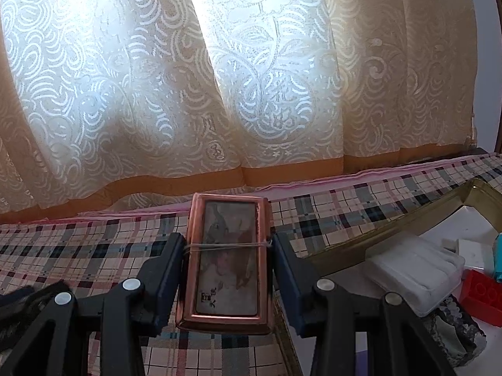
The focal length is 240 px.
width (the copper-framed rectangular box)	39 mm
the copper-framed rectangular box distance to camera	88 mm
